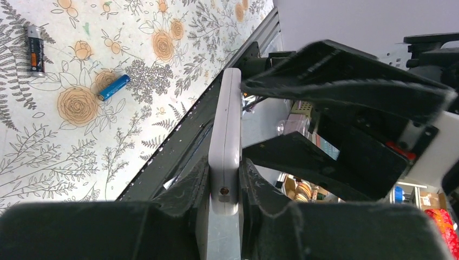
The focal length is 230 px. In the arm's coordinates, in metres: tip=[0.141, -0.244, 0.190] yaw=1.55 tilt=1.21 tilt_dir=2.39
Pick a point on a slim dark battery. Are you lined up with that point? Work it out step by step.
Slim dark battery: at (34, 31)
Going straight down, the gripper lands at: (74, 141)
Offset right in the picture ~ -0.032 m
Offset up in the picture ~ 0.098 m
Picture right, in the arm's axes = (cos(yaw), sin(yaw)) = (cos(1.55), sin(1.55)) = (0.021, 1.000)
Picture up, in the arm's axes = (-sin(yaw), cos(yaw)) = (-1.000, 0.021)
Move = offset right * picture right + offset up * picture up = -0.032 * (0.021, 1.000) + 0.098 * (-1.000, 0.021) = (-0.099, -0.030) m
New position = tip + move = (0.141, -0.244) + (-0.099, -0.030) = (0.042, -0.274) m
Distance to move = sqrt((-0.099)**2 + (-0.030)**2) = 0.103 m
Lined up (within 0.02 m)? 0.103 >= 0.02, so no
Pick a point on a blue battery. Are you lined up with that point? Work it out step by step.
Blue battery: at (122, 81)
Going straight down, the gripper lands at: (74, 141)
Offset right in the picture ~ 0.049 m
Offset up in the picture ~ 0.065 m
Picture right, in the arm's axes = (cos(yaw), sin(yaw)) = (cos(1.55), sin(1.55)) = (0.021, 1.000)
Picture up, in the arm's axes = (-sin(yaw), cos(yaw)) = (-1.000, 0.021)
Move = offset right * picture right + offset up * picture up = 0.049 * (0.021, 1.000) + 0.065 * (-1.000, 0.021) = (-0.064, 0.050) m
New position = tip + move = (0.141, -0.244) + (-0.064, 0.050) = (0.077, -0.194) m
Distance to move = sqrt((-0.064)**2 + 0.050**2) = 0.081 m
Lined up (within 0.02 m)? 0.081 >= 0.02, so no
